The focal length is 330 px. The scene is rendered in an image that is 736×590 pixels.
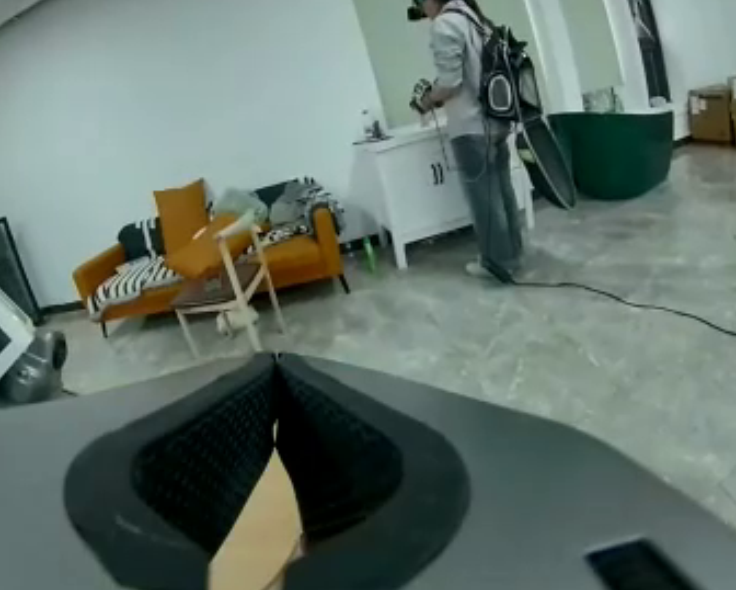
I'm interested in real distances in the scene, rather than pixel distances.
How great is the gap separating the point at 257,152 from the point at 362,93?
0.867 meters

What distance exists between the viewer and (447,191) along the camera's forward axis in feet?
6.516

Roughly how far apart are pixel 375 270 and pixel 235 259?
2.937ft

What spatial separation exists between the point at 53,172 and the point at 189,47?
1.543 metres

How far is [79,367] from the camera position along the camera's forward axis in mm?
1570

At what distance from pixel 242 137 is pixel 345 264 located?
117.1 centimetres

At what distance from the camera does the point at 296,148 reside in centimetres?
209.5

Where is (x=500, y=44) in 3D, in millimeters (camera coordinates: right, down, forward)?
(664, -1039, 1205)

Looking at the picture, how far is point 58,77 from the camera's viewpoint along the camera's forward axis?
55.06 inches

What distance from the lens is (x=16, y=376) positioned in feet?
0.307

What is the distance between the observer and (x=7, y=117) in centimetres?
138.6

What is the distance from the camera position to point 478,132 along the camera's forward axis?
4.630 ft

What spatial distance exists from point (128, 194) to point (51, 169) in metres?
0.762

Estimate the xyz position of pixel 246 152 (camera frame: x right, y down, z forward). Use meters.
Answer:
(-0.827, -0.975, 2.030)

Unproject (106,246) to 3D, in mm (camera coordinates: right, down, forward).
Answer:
(-2056, -270, 2090)

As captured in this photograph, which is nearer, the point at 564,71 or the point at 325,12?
the point at 325,12

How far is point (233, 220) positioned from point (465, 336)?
140.6 centimetres

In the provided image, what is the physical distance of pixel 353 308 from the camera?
184.4cm

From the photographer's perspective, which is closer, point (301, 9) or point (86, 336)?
point (301, 9)

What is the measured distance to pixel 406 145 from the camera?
180.0 centimetres

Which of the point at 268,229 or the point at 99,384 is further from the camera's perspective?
the point at 268,229
